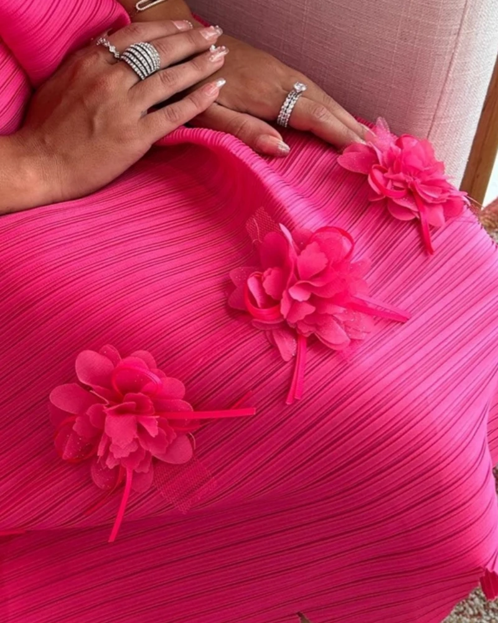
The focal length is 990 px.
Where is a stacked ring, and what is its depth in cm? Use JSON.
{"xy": [290, 104], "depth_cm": 58.8}
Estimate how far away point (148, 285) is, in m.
0.507
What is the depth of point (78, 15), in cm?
57.2
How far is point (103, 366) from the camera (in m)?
0.483
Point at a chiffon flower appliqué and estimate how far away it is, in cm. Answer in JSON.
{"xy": [126, 420], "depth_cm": 47.4}
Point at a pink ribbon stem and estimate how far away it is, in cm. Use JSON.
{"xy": [208, 414], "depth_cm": 47.9}
